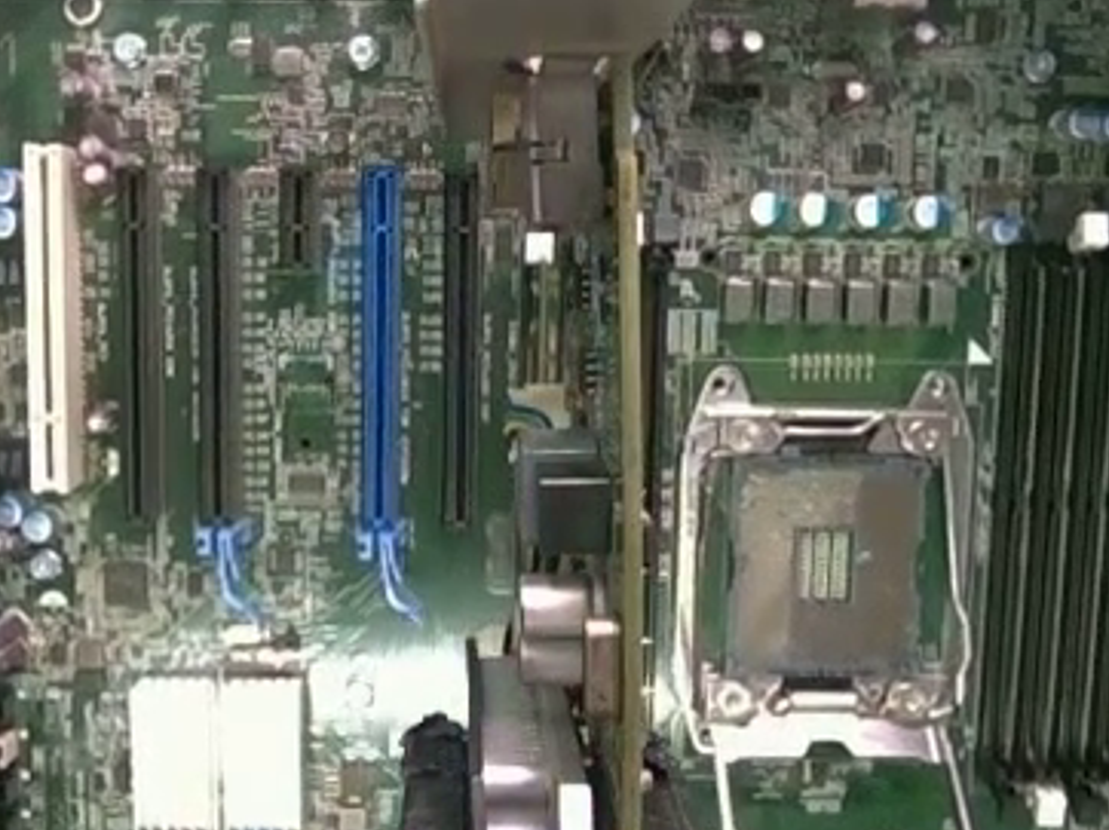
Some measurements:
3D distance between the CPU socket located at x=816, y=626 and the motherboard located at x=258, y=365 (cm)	16.0
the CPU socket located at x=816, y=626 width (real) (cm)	7.5
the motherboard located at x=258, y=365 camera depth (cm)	30.9
